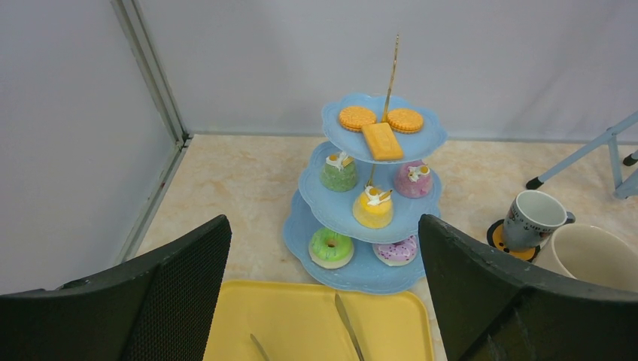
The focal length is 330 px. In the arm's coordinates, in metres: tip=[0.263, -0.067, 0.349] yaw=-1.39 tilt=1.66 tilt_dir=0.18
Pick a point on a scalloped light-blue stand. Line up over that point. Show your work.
Scalloped light-blue stand: pixel (363, 276)
Going straight down, the gripper lands: below the picture
Offset right in the picture ≈ 0.060 m
Offset up in the picture ≈ 0.153 m
Picture right, in the arm's axes = (cos(yaw), sin(yaw)) = (cos(-1.39), sin(-1.39)) = (0.180, -0.984)
Picture up, in the arm's axes = (-sin(yaw), cos(yaw)) = (0.984, 0.180)
Move = offset right × picture right + offset up × picture up = 0.060 × (0.180, -0.984) + 0.153 × (0.984, 0.180) = (0.161, -0.032) m
New position = tip + move = (0.263, -0.067) + (0.161, -0.032) = (0.424, -0.099) m
Length of the move = √(0.161² + (-0.032)²) = 0.164 m
Already lined up (within 0.02 m)? 0.164 ≥ 0.02, so no
